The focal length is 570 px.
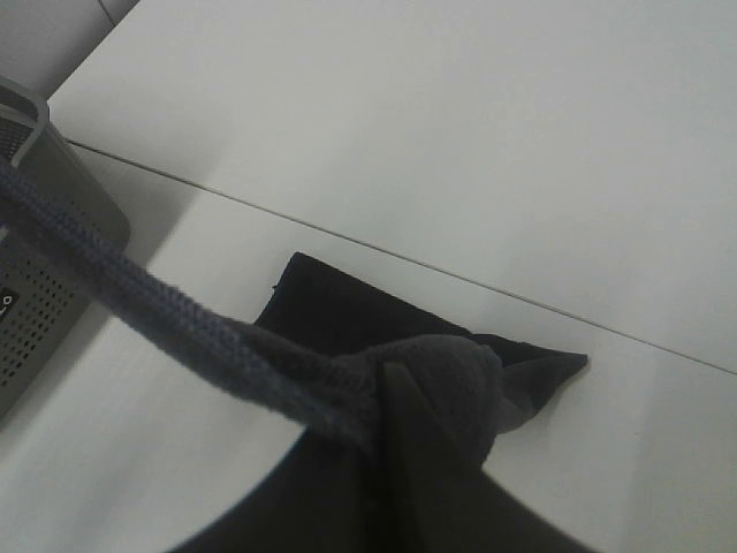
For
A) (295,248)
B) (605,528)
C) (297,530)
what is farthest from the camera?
(295,248)

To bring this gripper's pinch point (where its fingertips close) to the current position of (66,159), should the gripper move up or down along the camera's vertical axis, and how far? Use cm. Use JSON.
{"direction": "up", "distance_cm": 12.5}

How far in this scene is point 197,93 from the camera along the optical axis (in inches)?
30.18

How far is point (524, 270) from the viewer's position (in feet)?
1.938

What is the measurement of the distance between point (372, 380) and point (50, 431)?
0.581 metres

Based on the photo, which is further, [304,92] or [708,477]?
[304,92]

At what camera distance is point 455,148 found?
0.674 metres

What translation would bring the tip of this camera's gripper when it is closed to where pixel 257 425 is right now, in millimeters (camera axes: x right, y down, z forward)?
(-106, 129, 429)

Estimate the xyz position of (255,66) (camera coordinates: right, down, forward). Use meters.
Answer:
(-0.153, -0.256, 0.778)

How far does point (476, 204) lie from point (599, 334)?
186 mm

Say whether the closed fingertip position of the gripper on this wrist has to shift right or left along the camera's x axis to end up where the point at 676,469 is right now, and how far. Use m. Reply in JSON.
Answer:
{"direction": "right", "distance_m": 0.258}

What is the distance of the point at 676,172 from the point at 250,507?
66.2cm

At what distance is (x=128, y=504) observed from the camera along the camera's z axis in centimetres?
53.0

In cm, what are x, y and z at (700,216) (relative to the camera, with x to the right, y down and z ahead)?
(33.9, -4.1, 59.4)

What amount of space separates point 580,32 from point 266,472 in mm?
635

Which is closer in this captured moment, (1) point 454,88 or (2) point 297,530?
(2) point 297,530

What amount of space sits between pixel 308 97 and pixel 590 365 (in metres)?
0.463

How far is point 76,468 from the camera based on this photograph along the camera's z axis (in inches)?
21.71

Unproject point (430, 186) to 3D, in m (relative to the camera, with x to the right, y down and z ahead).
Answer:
(0.070, -0.080, 0.654)

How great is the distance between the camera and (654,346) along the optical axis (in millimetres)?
540

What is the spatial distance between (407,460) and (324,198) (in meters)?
0.593

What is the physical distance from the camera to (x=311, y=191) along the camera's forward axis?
0.670 metres

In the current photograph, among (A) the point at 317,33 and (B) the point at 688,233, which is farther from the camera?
(A) the point at 317,33

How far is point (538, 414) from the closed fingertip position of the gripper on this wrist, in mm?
445

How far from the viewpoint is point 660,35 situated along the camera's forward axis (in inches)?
28.20

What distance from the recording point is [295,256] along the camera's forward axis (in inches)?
24.69

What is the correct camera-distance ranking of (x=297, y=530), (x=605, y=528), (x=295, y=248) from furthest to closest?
1. (x=295, y=248)
2. (x=605, y=528)
3. (x=297, y=530)
